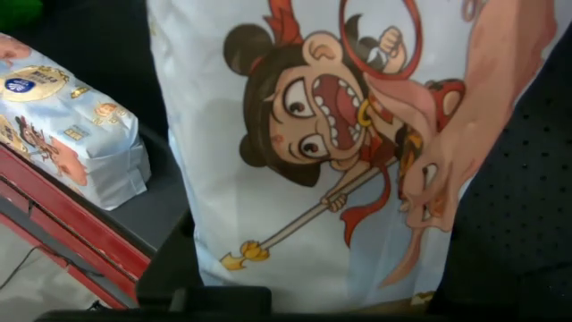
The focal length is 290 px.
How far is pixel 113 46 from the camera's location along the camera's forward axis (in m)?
0.489

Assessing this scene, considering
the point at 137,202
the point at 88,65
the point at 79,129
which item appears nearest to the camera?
the point at 79,129

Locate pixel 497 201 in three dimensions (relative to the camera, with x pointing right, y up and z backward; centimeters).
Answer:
(29.0, -5.6, -40.0)

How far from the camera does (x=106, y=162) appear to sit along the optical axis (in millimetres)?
275

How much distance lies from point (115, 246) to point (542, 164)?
502mm

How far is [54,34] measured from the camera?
47.0cm

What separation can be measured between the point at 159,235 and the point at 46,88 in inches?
7.37

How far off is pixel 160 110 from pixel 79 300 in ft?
2.972

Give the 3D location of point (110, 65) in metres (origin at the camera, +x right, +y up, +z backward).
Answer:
(-0.281, 0.153, -0.464)

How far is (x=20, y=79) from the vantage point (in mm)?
283

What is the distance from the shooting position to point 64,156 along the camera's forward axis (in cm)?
27.3

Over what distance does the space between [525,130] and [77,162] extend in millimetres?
468

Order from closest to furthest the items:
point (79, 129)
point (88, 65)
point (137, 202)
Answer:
point (79, 129), point (137, 202), point (88, 65)

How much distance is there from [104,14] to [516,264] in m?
0.809

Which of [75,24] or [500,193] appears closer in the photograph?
[500,193]

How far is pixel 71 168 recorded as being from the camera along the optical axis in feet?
0.924

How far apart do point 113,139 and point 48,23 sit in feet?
1.217

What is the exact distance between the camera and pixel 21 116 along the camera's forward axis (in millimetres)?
270

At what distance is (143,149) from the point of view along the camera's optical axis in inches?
11.91

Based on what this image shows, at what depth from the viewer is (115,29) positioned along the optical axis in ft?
1.695

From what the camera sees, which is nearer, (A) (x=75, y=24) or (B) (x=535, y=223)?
(B) (x=535, y=223)

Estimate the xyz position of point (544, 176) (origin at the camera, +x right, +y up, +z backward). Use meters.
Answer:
(0.309, -0.018, -0.349)

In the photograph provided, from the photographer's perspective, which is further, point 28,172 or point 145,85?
point 145,85
